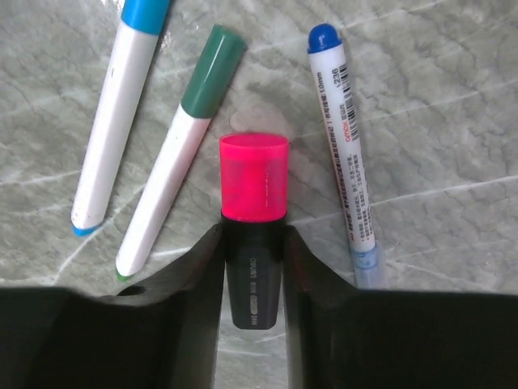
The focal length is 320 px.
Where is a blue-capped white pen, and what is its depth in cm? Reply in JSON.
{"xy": [142, 16], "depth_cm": 9.9}
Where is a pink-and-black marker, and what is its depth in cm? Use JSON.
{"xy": [254, 157], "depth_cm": 11.2}
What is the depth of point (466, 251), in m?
0.154
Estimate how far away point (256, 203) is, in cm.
11.9
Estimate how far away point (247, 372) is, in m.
0.206
